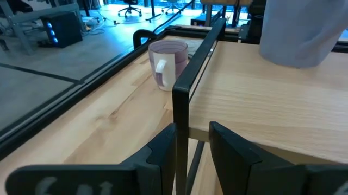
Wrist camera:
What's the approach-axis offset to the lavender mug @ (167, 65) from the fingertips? About 10.7 inches
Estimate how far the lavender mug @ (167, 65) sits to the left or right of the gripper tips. Left: 1.1 inches
